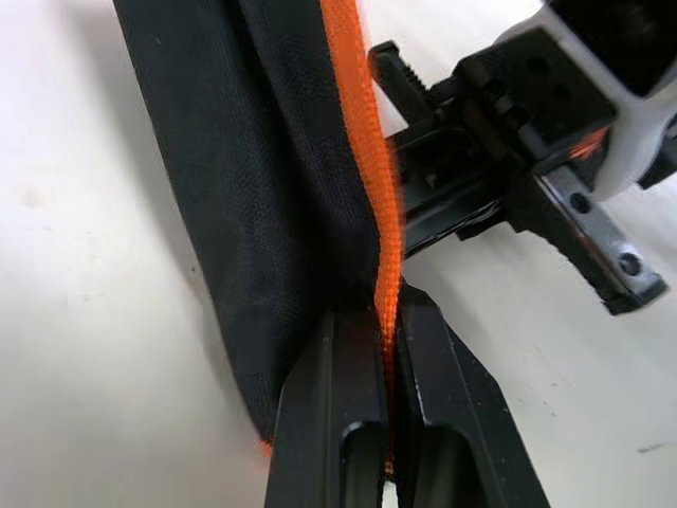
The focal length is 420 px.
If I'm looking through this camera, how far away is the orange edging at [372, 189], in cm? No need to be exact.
Its depth is about 8 cm.
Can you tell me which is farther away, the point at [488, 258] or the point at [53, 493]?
It would be the point at [488, 258].
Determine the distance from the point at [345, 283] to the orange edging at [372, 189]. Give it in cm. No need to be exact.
It comes to 3 cm.
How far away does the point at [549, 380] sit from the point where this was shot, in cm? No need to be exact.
Looks like 15 cm.
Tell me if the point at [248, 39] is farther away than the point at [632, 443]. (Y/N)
N
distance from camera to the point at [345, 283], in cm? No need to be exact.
Somewhere near 10 cm.
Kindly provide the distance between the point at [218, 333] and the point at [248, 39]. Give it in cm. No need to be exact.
roughly 8 cm
